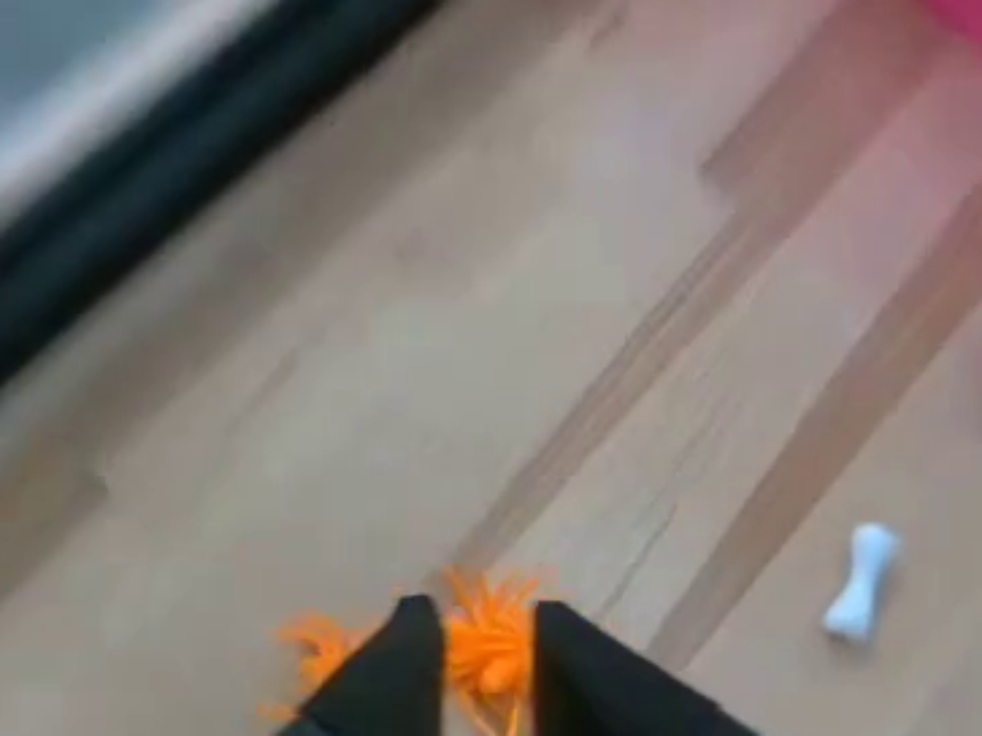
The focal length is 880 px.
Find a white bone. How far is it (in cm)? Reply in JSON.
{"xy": [850, 621], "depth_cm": 18.5}
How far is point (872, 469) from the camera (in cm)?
19.5
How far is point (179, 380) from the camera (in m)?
0.184
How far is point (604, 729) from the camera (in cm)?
7.1
